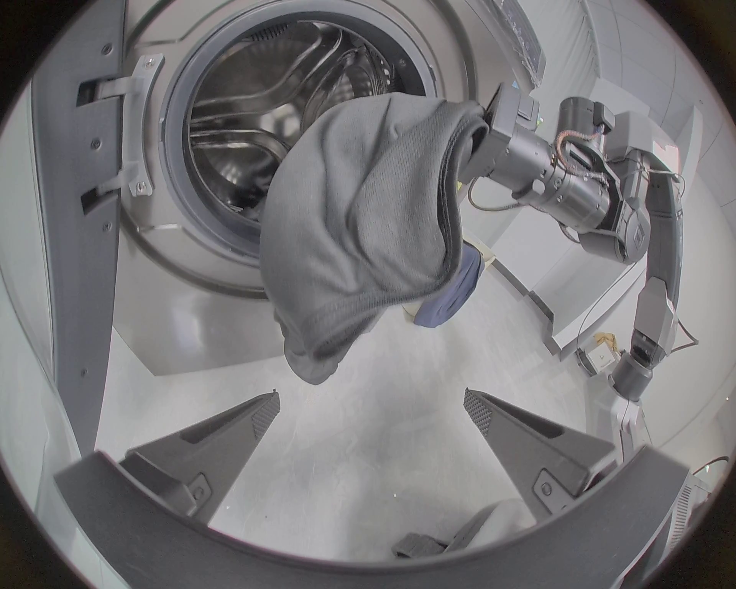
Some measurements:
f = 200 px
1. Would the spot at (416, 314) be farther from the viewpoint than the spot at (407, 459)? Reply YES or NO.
YES
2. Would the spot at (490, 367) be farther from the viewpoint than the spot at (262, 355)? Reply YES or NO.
YES
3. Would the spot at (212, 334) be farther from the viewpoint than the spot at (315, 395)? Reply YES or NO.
NO
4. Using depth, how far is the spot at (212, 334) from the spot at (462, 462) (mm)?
717
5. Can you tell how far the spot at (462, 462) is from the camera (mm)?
445
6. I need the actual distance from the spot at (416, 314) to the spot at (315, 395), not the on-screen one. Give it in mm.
439
